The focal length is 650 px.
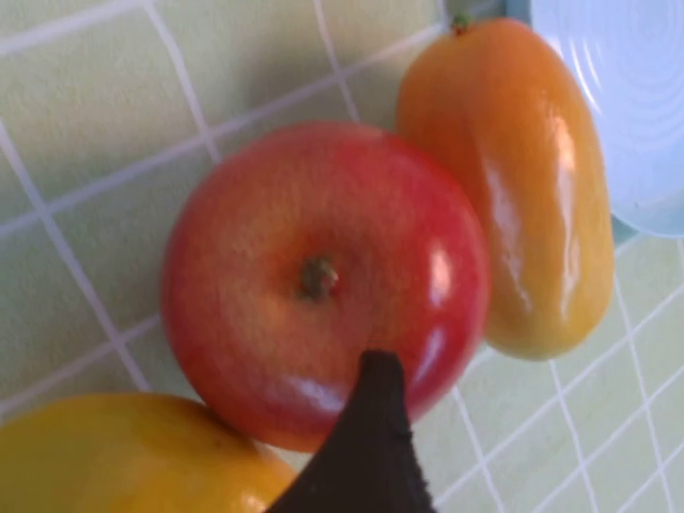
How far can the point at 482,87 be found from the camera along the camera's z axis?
0.551ft

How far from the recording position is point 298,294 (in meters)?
0.130

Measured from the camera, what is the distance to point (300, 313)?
130 mm

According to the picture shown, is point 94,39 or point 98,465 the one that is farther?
point 94,39

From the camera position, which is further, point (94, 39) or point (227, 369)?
point (94, 39)

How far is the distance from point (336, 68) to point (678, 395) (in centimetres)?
24.3

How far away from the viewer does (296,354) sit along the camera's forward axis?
0.428 ft

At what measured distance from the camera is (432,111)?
6.86 inches

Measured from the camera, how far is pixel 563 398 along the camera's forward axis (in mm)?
280

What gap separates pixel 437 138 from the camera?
17.5 cm

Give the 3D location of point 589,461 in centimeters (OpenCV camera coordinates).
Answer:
(11.3, 8.5, 29.4)

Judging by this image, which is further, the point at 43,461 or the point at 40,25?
the point at 40,25

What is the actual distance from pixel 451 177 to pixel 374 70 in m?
0.073

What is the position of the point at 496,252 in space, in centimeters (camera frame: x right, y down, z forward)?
(4.4, -0.5, 18.1)

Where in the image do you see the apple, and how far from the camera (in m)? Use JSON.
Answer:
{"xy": [322, 283], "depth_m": 0.128}

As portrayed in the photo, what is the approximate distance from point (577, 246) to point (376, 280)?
8.1 centimetres

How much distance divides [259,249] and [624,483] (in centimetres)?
25.8

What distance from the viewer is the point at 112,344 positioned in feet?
0.584
